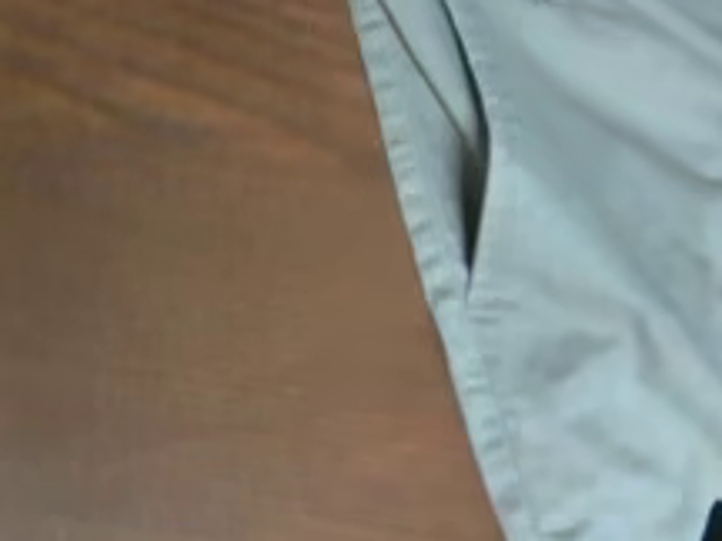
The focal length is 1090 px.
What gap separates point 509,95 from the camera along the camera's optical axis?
43.7 centimetres

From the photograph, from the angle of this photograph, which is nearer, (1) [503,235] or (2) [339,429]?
(2) [339,429]

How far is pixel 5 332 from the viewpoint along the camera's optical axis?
35.4 cm

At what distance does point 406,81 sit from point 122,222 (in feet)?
0.410

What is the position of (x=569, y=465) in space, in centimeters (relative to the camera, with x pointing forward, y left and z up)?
(42.5, -7.9, -7.3)

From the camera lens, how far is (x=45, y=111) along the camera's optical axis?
36.7cm

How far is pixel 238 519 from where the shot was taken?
1.234ft

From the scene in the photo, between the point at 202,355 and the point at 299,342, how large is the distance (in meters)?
0.036

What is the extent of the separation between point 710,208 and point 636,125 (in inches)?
1.89

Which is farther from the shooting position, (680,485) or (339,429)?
(680,485)

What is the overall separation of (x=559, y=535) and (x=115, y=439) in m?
0.171

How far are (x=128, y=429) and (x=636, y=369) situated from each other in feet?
0.662

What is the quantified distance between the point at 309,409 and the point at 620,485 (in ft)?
0.426

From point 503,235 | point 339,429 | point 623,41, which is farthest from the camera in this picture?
point 623,41

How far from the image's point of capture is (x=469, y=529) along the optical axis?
0.407 m

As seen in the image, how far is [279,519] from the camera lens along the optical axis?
38.1cm

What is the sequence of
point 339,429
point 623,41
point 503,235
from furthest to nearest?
point 623,41
point 503,235
point 339,429

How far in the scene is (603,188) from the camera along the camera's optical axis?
0.448 m

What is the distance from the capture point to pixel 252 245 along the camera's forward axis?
390 mm

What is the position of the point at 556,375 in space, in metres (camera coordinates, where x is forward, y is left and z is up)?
(0.429, -0.075, -0.039)

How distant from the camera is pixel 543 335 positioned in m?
0.428

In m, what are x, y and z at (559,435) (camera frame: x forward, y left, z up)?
(0.425, -0.075, -0.062)

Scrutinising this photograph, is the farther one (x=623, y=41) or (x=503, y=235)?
(x=623, y=41)
